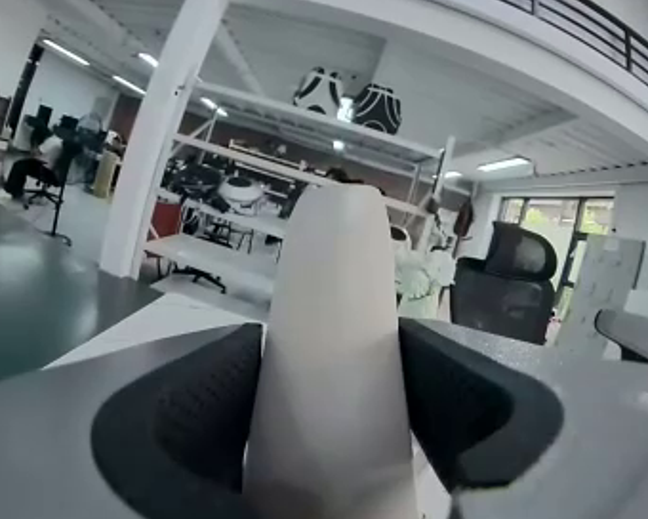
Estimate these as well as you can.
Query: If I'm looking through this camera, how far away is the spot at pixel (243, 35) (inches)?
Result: 103in.
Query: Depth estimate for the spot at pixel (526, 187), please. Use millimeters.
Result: 4409mm.
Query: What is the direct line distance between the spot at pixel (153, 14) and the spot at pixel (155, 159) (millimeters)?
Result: 2482mm.
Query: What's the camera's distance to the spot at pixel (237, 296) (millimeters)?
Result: 3003mm.
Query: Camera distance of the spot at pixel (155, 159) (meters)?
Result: 1.81m.
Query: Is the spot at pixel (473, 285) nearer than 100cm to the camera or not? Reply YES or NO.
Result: YES.
